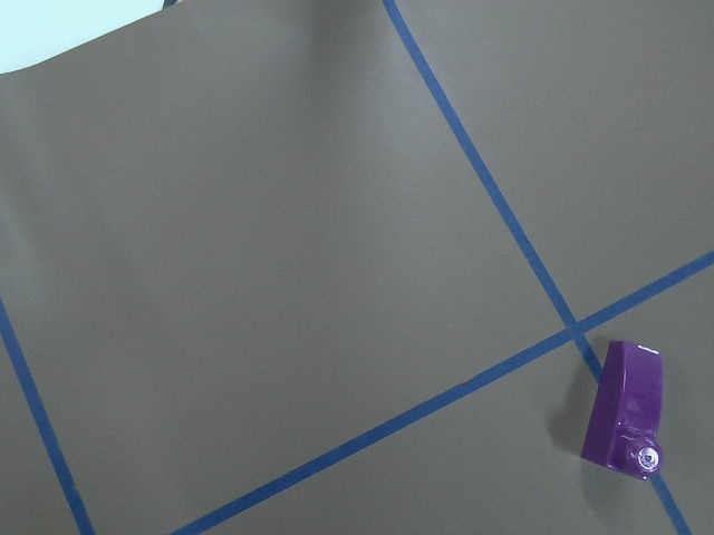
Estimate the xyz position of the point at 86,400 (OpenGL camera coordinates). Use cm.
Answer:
(-20.8, -10.0, -39.7)

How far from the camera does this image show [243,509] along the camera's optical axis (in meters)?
0.388

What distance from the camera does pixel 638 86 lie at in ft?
1.476

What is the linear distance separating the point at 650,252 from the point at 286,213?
30.1cm

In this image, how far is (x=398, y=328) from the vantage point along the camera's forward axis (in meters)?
0.412

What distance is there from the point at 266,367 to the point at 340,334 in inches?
2.49

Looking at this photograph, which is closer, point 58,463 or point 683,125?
point 58,463

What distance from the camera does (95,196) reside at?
422mm

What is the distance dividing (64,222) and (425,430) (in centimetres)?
33.2

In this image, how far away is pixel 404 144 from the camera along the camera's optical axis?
0.436 meters

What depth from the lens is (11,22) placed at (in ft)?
1.460

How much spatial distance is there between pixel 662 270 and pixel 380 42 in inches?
11.95

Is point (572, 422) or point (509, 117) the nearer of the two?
point (572, 422)

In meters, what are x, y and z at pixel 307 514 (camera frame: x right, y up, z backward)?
(-0.038, -0.183, -0.388)

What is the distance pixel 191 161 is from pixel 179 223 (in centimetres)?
5.4

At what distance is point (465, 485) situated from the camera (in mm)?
394

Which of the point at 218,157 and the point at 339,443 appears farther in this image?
the point at 218,157

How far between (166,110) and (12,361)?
0.766 ft

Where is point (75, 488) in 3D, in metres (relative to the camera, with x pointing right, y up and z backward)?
(-0.211, -0.163, -0.387)

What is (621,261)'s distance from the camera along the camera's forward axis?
424 millimetres

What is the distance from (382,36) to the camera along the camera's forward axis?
1.480ft
